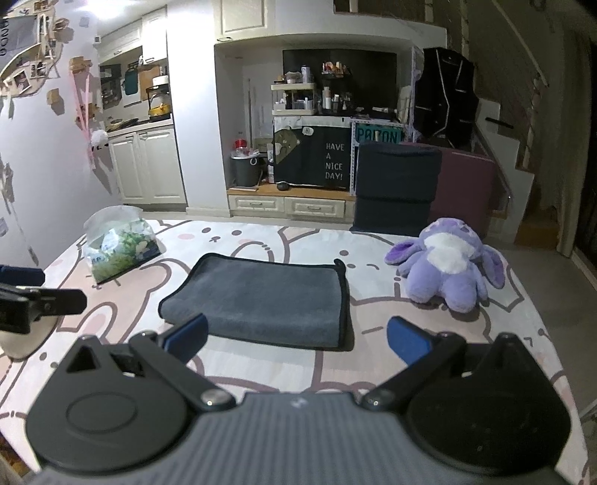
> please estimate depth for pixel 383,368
It's about 1.2 ft away.
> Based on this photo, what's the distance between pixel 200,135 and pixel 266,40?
Roughly 3.1 ft.
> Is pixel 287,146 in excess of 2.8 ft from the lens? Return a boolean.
True
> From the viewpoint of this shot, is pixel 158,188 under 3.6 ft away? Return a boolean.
False
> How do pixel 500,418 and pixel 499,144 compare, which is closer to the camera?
Pixel 500,418.
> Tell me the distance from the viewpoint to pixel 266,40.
It's 5.3 ft away.
